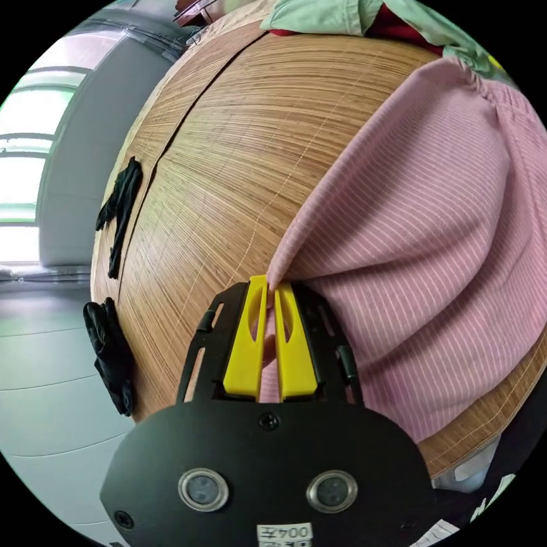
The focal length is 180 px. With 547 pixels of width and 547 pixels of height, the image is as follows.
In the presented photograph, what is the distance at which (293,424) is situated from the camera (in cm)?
4.5

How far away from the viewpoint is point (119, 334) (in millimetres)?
426

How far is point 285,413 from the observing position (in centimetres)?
4.9

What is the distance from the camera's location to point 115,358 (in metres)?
0.396

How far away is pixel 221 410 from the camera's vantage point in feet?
0.157

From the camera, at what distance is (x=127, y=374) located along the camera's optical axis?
447 millimetres

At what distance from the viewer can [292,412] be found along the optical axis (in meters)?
0.049

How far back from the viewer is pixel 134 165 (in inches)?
14.80

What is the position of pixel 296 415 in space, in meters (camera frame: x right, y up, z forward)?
(0.008, -0.047, 0.048)

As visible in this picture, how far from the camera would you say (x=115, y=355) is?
392 mm
